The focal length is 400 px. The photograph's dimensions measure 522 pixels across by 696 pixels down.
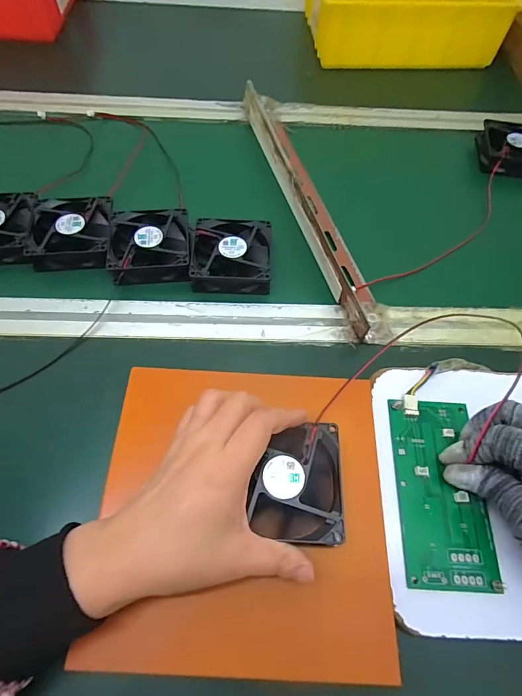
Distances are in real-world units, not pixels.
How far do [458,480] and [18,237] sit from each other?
17.60 inches

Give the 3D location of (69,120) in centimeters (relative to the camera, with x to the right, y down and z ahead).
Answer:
(-24.9, -29.6, 51.6)

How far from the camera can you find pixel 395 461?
309mm

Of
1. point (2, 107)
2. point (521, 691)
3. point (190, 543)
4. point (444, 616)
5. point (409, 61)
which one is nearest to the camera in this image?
point (190, 543)

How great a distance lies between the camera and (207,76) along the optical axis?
2.320ft

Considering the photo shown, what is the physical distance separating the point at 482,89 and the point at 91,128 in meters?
0.640

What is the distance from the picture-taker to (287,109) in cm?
55.1

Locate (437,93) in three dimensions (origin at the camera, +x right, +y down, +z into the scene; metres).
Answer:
(0.316, -0.456, 0.711)

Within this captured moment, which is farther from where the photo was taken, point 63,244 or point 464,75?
point 464,75

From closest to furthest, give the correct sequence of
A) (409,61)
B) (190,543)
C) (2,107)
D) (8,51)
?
(190,543), (2,107), (409,61), (8,51)

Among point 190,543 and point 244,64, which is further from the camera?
point 244,64

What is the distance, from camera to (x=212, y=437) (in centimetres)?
25.3

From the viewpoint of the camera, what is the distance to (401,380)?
34.3 cm

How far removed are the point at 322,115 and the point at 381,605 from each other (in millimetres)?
578

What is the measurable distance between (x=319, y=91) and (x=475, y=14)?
27.0cm

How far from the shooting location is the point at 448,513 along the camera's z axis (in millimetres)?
289

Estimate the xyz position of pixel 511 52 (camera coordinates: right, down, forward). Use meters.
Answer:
(0.395, -0.466, 0.626)

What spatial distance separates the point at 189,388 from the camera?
13.52 inches

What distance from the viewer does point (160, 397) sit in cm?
33.1

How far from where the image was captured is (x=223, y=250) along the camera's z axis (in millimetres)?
399

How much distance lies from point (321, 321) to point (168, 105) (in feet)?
1.303

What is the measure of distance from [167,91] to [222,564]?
76.6 centimetres

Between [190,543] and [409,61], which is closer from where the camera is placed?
[190,543]
